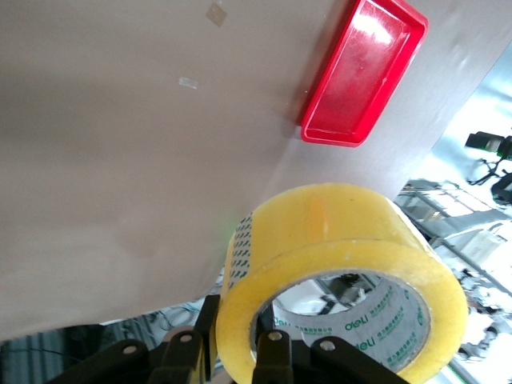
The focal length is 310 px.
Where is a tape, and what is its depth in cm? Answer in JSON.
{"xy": [322, 230], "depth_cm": 11.8}
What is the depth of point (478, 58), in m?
1.032
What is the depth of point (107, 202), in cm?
57.7
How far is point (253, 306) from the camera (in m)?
0.124
